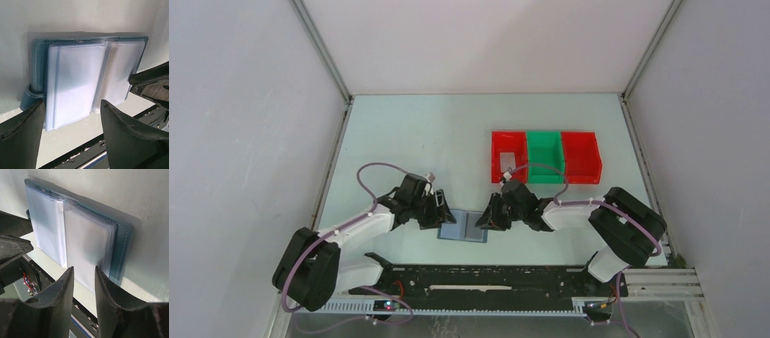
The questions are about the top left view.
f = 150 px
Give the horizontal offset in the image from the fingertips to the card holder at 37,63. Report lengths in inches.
About 1.2 inches to the left, I think.
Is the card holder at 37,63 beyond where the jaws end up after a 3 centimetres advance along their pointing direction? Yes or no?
No
